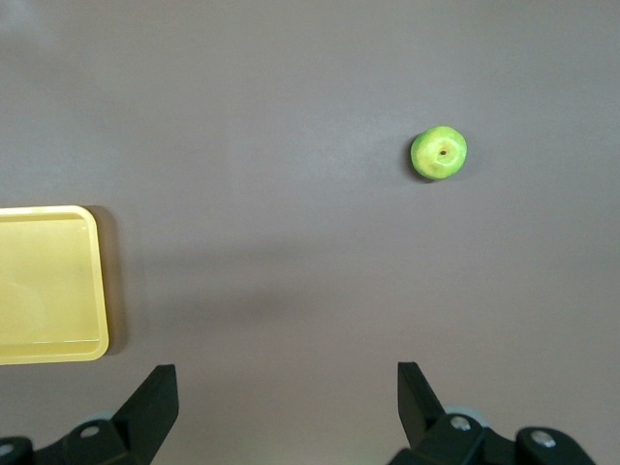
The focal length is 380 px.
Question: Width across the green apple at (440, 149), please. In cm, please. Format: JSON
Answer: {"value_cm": 8.0}

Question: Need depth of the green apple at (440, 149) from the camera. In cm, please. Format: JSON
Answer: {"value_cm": 55.9}

